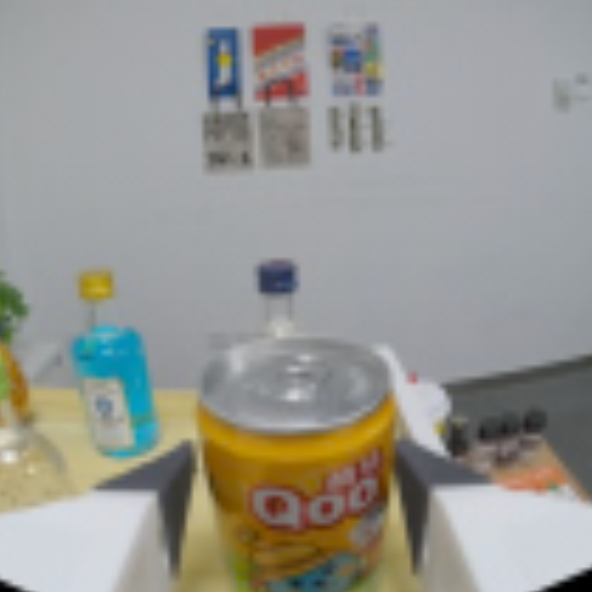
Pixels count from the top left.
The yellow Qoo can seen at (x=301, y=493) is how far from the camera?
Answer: The picture puts the yellow Qoo can seen at (x=301, y=493) at a depth of 0.12 m.
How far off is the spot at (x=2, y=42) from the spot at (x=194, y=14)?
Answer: A string stretched from the spot at (x=194, y=14) to the spot at (x=2, y=42) would measure 0.86 m.
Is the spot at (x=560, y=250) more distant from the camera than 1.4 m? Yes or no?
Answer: Yes
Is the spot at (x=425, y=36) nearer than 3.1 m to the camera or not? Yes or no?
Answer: Yes
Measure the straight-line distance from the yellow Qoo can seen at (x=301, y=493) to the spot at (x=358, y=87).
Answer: Between the yellow Qoo can seen at (x=301, y=493) and the spot at (x=358, y=87), the distance is 1.88 m.
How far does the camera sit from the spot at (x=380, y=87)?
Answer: The distance between the lens and the spot at (x=380, y=87) is 1.78 m.
